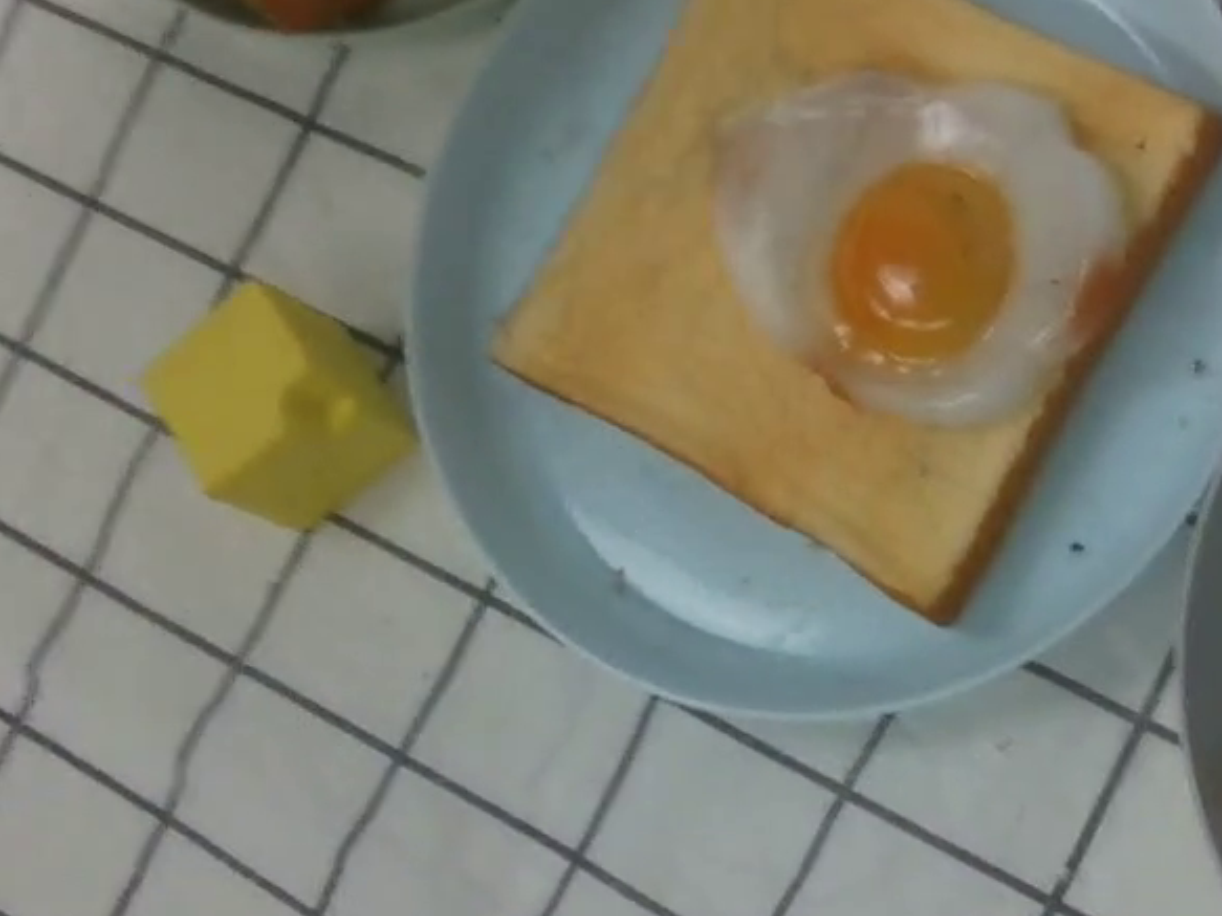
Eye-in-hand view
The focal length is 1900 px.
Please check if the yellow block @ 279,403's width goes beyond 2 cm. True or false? True
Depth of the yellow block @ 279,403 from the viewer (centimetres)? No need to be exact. Approximately 41 cm.
